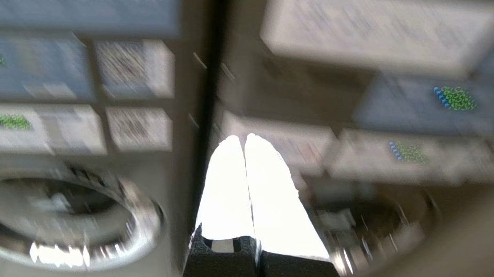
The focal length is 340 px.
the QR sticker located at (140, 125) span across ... 110 millimetres
